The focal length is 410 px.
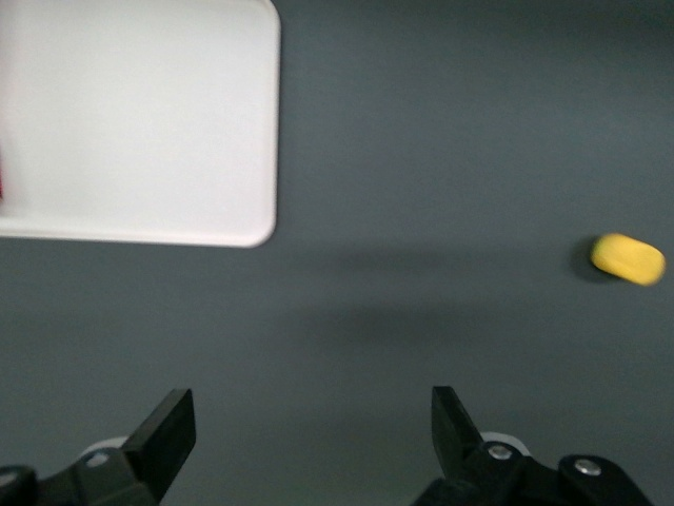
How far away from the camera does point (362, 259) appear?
0.489m

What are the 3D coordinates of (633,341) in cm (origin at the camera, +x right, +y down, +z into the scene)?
(39.0, 11.0, 53.9)

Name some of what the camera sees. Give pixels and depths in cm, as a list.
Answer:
- fruit [629, 259]: 48.7 cm
- box [0, 179]: 44.2 cm
- tray [137, 117]: 43.7 cm

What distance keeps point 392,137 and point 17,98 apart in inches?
15.68

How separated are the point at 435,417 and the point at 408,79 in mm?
397

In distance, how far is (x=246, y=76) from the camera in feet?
1.429

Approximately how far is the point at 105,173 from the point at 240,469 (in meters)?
0.409

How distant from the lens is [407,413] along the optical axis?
0.542 metres

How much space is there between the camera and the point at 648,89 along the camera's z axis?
466 millimetres

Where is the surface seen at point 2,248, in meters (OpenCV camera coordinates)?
(-0.381, -0.012, 0.459)

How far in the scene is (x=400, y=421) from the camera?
21.43 inches

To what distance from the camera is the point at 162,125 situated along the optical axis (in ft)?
1.446

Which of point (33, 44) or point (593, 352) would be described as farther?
point (593, 352)

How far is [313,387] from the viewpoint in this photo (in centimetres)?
52.4

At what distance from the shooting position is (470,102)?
45.7cm

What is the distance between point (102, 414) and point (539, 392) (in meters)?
0.571
